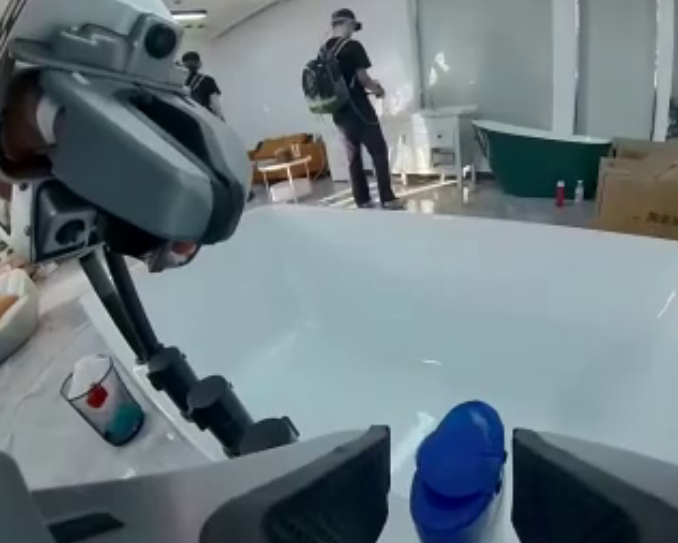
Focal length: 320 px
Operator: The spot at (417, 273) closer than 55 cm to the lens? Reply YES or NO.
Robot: NO
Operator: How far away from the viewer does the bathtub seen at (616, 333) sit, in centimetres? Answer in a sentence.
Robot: From the lens, the bathtub seen at (616, 333) is about 55.6 cm away.
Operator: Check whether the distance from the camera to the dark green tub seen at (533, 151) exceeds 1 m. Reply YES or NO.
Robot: YES
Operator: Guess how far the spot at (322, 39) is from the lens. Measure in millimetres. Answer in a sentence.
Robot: The distance from the camera to the spot at (322, 39) is 4022 mm.
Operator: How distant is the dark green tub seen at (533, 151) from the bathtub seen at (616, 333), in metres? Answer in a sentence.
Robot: The vector from the bathtub seen at (616, 333) to the dark green tub seen at (533, 151) has a length of 2.425 m.
